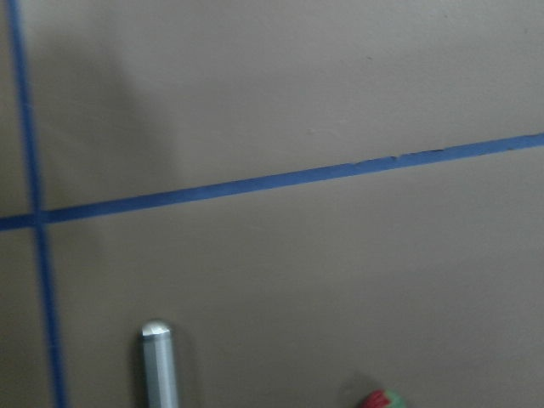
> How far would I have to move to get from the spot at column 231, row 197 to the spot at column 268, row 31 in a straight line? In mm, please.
128 mm
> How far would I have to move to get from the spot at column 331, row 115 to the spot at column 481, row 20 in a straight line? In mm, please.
139 mm
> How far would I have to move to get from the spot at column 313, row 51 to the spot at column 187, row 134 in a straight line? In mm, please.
114 mm
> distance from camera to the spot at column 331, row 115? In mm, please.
298 mm
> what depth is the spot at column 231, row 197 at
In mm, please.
294 mm
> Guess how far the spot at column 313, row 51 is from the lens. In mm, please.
299 mm
